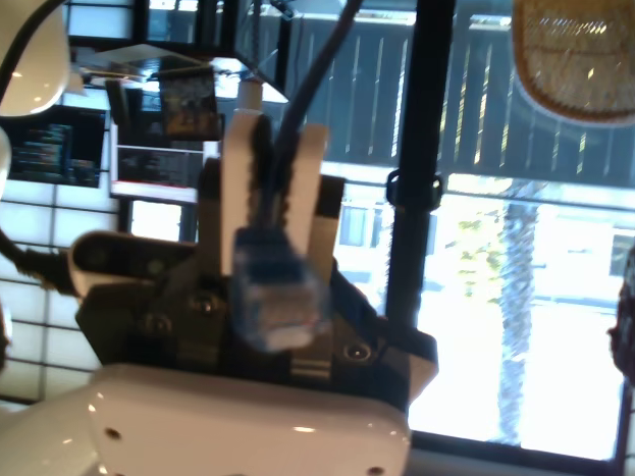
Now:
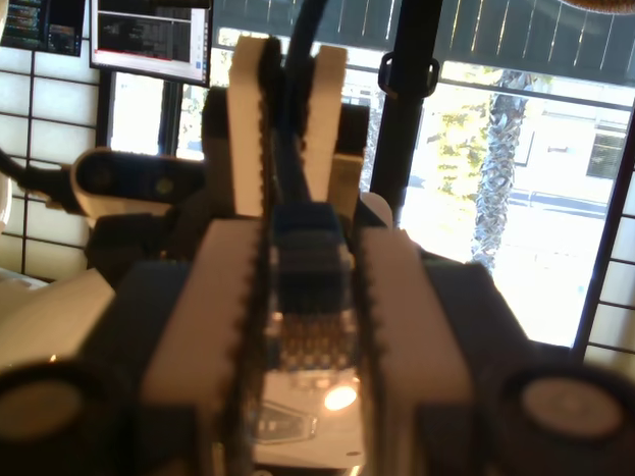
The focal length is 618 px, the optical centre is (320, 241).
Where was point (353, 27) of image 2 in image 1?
[360, 146]
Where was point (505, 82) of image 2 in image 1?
[515, 189]
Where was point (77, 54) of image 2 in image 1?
[97, 185]
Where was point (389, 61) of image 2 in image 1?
[395, 178]
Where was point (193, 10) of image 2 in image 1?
[205, 142]
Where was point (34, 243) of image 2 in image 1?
[53, 370]
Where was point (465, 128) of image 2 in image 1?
[480, 234]
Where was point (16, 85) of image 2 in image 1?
[38, 216]
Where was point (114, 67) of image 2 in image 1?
[132, 196]
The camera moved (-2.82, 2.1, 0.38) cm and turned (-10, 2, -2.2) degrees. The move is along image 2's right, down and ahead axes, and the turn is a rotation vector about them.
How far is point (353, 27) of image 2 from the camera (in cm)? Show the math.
In image 1: (360, 146)
Lens distortion: small
With the camera's turn undone = (360, 146) rotated by (10, -2, 2.2) degrees = (345, 33)
Parallax in x = 345 − 353 = -8 px, too small to triangulate
Estimated depth ≈ 318.3 cm
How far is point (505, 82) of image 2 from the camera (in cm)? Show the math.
In image 1: (515, 189)
Lens distortion: small
With the camera's turn undone = (515, 189) rotated by (10, -2, 2.2) degrees = (501, 86)
Parallax in x = 501 − 505 = -4 px, too small to triangulate
Estimated depth ≈ 309.7 cm
